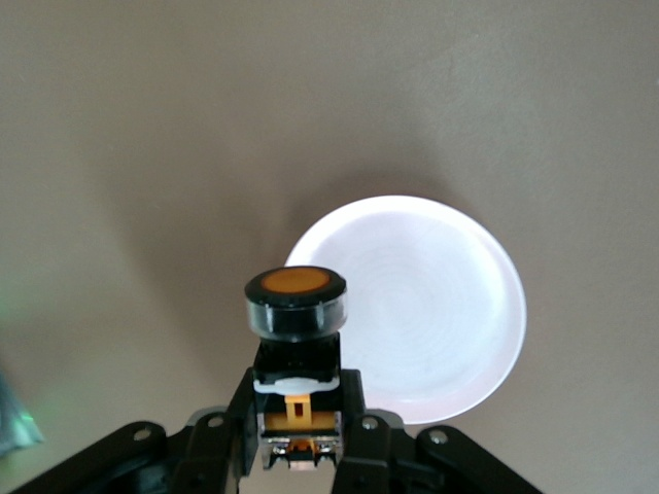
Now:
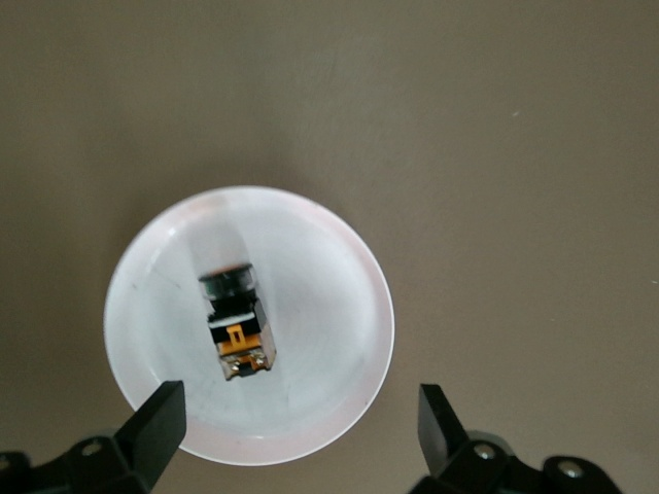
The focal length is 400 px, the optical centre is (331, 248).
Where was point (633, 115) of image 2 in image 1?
out of view
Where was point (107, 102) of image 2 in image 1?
[261, 136]
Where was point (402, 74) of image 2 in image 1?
[520, 64]
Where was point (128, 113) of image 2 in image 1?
[277, 143]
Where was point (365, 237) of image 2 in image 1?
[491, 226]
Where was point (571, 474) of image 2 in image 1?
on the gripper
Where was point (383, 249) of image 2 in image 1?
[510, 236]
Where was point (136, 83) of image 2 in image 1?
[281, 117]
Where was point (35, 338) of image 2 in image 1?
[231, 321]
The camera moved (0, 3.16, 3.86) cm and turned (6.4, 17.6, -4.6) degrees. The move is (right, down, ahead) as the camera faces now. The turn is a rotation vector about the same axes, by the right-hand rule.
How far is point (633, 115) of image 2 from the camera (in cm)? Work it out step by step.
Same point in image 1: out of view, so can't triangulate
Depth by eye ≈ 27.2 cm
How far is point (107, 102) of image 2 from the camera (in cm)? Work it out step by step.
Same point in image 1: (261, 136)
Lens distortion: small
With the camera's turn undone = (261, 136) rotated by (-6.4, -17.6, 4.6) degrees = (135, 163)
Shift in y = 163 − 102 = 61 px
Pixels from centre = 163 − 248 = -85 px
Depth = (focal length × move down − pixels from centre × move ahead) / shift = (400 × 3.16 − (-85) × 3.86) / 61 = (1264 − (-328.1)) / 61 = 1592.1 / 61 = 26.1 cm
